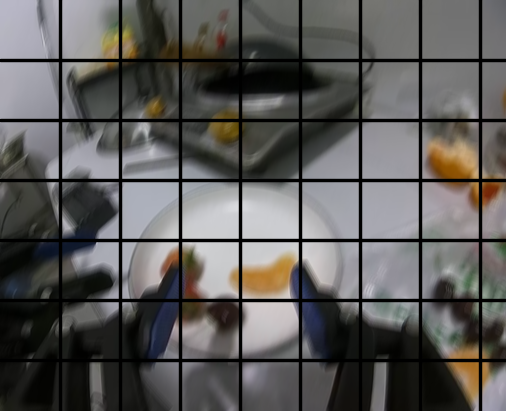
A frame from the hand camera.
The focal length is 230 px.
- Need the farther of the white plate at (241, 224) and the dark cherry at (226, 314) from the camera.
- the white plate
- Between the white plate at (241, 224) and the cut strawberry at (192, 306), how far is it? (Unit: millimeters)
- 109 mm
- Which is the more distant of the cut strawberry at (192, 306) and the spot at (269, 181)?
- the spot at (269, 181)
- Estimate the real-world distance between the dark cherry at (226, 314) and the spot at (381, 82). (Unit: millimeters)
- 620 mm
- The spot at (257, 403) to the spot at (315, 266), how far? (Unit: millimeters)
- 122 mm
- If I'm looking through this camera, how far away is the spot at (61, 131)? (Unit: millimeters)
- 942 mm
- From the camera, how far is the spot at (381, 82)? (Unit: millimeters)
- 475 mm
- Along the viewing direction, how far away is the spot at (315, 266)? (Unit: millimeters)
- 191 mm
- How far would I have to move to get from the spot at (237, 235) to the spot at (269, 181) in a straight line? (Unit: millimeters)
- 108 mm
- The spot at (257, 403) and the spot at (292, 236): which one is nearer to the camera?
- the spot at (257, 403)
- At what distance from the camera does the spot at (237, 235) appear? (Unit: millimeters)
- 237 mm
